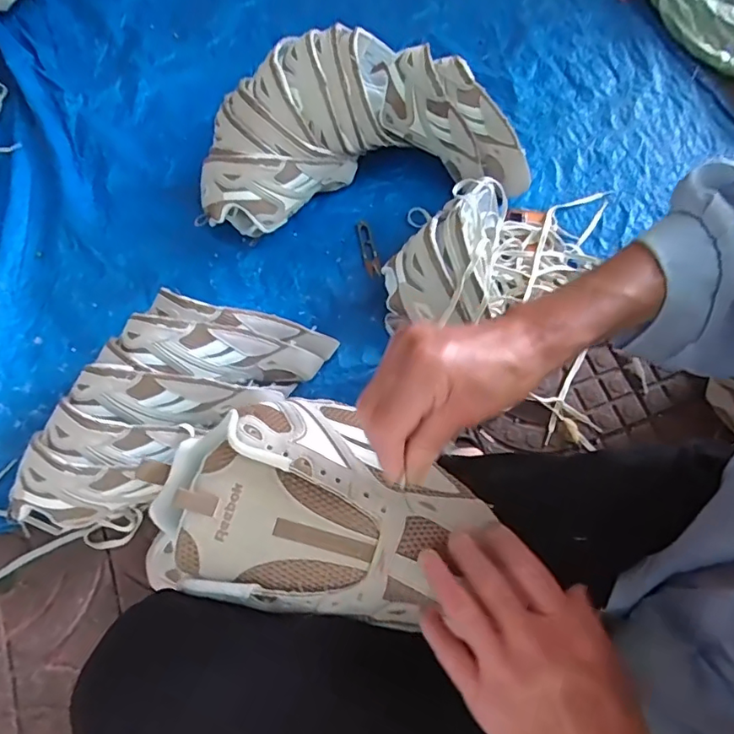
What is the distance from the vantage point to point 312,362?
0.68 metres

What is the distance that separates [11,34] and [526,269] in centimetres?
100.4

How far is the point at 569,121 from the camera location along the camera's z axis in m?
0.93

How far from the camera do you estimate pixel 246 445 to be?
0.33 m

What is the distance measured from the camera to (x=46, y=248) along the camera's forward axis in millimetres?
806

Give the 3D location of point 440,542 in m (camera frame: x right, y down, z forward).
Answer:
(0.044, 0.105, 0.318)

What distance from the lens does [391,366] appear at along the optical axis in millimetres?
261

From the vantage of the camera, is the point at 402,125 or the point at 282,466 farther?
the point at 402,125

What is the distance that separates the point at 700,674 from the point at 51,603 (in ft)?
2.19

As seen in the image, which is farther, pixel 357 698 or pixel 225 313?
pixel 225 313

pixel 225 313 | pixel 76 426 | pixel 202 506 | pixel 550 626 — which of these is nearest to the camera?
pixel 550 626

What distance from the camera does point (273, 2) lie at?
0.99 meters

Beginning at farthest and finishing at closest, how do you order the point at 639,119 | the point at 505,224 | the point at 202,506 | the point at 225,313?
the point at 639,119
the point at 505,224
the point at 225,313
the point at 202,506

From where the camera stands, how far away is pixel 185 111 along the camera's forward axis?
0.94m

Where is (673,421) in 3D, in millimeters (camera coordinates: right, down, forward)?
(439, 78, 759)

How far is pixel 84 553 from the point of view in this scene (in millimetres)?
656

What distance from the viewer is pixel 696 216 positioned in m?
0.30

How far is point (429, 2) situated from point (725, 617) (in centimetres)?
113.5

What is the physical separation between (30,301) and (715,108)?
1166 mm

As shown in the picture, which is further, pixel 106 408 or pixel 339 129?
pixel 339 129

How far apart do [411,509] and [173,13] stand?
1.08 m

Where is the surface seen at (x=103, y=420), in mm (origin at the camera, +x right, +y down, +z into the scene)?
(-284, 58, 572)

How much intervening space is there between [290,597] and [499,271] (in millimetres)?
588
